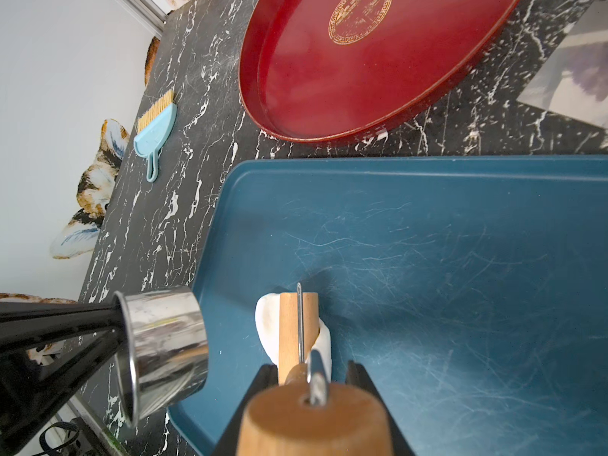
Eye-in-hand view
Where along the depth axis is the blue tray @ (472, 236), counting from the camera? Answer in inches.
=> 6.3 in or so.
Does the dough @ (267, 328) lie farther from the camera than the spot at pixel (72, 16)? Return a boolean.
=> false
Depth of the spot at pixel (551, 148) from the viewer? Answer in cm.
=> Around 15.2 cm.
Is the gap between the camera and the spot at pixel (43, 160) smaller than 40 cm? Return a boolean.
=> false
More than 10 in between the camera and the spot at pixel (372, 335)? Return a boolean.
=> false
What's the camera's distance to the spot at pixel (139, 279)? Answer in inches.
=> It's 15.0 in away.
